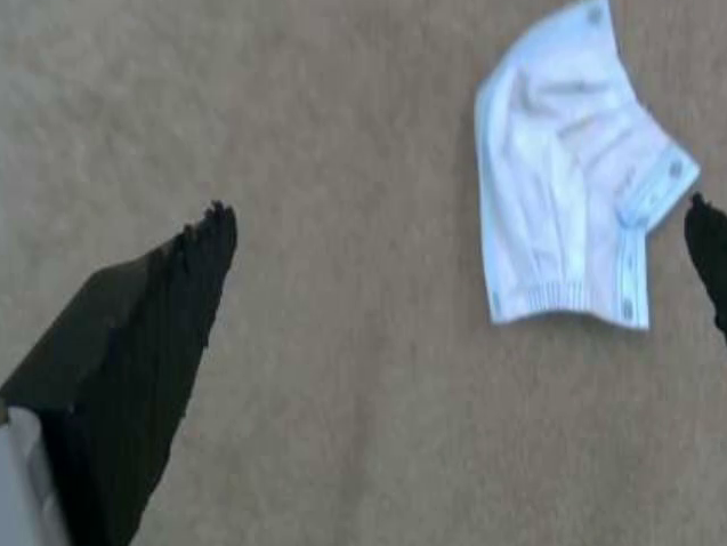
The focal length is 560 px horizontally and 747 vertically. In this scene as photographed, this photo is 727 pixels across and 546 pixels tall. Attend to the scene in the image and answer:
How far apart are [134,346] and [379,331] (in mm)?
192

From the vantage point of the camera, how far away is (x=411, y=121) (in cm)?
28.8

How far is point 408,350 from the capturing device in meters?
0.27

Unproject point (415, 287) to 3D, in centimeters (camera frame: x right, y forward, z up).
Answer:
(2.7, 27.8, -0.5)

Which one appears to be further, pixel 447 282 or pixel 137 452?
pixel 447 282

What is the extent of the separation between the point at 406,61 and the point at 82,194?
17.2cm

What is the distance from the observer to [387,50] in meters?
0.29

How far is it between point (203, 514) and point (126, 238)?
107 millimetres

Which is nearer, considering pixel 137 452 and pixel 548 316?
pixel 137 452

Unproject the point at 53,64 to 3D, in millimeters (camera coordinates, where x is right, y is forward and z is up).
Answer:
(-160, 301, 82)

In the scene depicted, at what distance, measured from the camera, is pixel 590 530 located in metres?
0.26

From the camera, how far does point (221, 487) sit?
269 mm

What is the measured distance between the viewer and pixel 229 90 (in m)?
0.29

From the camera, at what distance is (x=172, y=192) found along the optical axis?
28.9 centimetres

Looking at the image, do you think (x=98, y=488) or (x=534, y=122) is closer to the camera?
(x=98, y=488)

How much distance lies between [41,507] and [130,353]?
0.069ft

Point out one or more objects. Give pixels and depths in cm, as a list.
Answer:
- pale blue-white wad (570, 181): 26.7 cm

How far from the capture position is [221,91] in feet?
0.97
